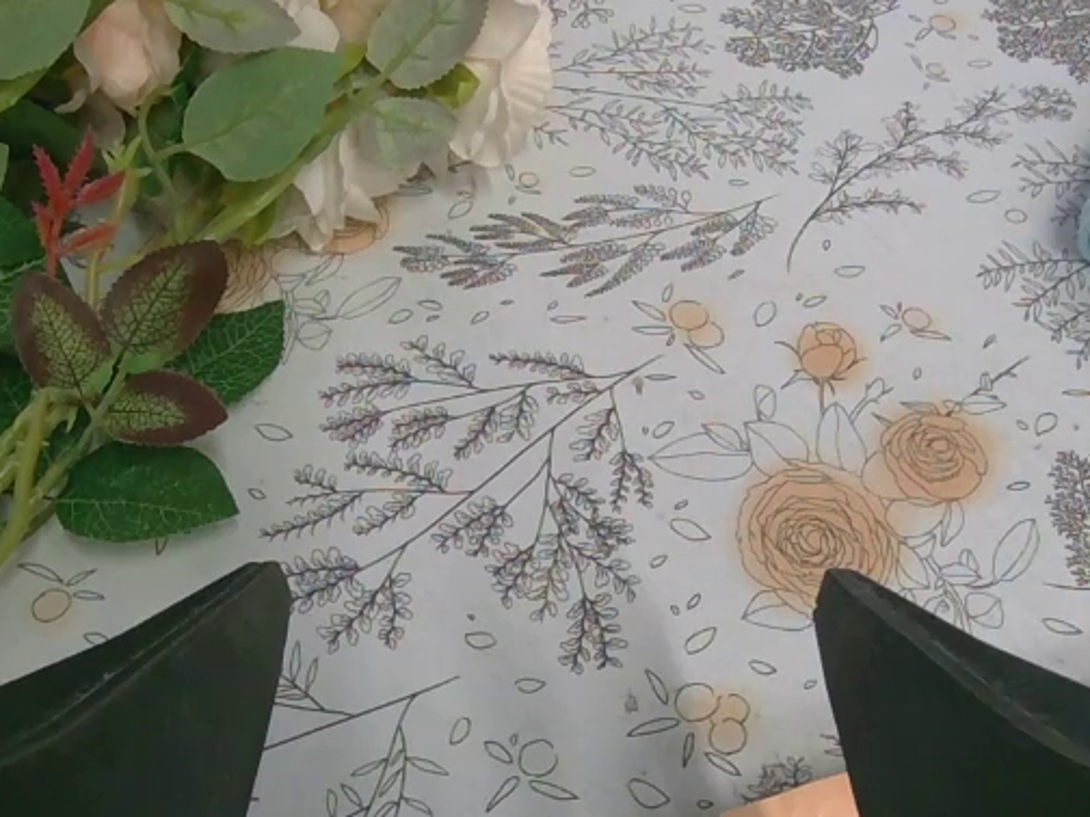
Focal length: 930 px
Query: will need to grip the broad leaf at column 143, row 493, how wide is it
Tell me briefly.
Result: Best guess: 2.1 cm.
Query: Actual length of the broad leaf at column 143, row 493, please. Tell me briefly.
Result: 3.6 cm end to end.
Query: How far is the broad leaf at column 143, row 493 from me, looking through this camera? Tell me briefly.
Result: 20.7 cm from the camera.
